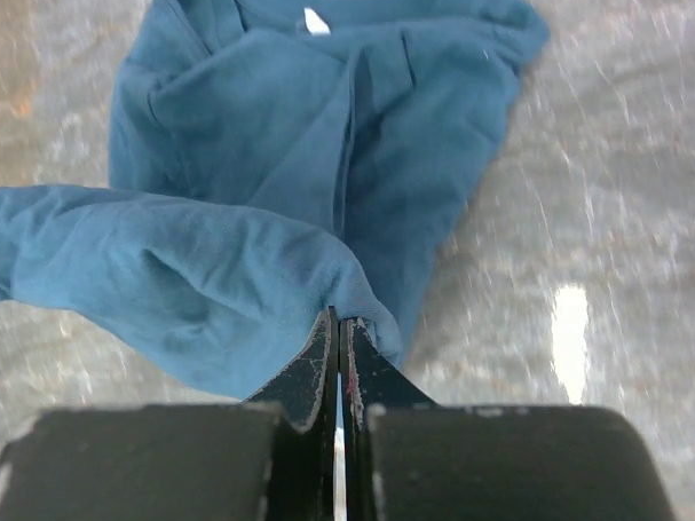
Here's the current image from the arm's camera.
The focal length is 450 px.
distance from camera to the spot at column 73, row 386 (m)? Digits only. 0.385
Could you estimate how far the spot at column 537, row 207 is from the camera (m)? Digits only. 0.258
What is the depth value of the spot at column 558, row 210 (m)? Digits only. 0.255
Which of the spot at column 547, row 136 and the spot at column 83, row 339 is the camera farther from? spot at column 83, row 339
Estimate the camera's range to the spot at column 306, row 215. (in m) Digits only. 0.274
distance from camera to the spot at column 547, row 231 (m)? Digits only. 0.257
